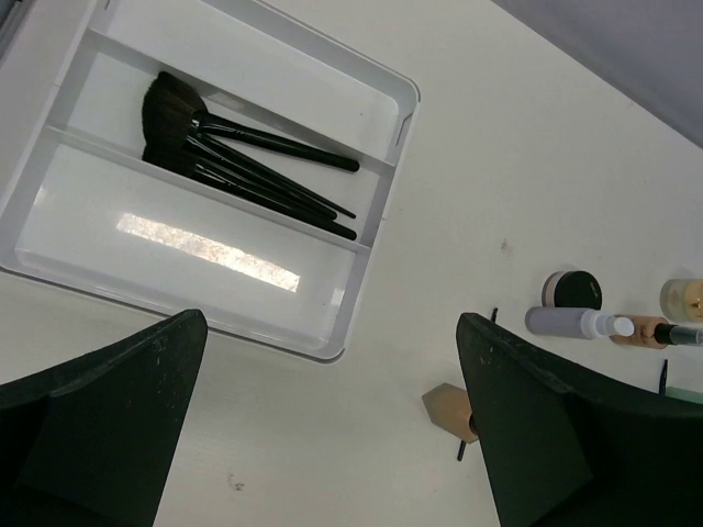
The point at [547, 309] vs the point at [298, 89], which is nearer the lens?
point at [298, 89]

The point at [108, 291] vs the point at [698, 211], which is nearer the lens?
point at [108, 291]

The point at [183, 132] vs the point at [426, 376], which is nearer the lens?
point at [183, 132]

I want to know how far the point at [148, 69] is from the camera. Report lengths in cm. Just the number.
34.5

Calculate the distance from the point at [148, 69] to the point at [298, 89]. Report lengths in cm. Just the number.
12.5

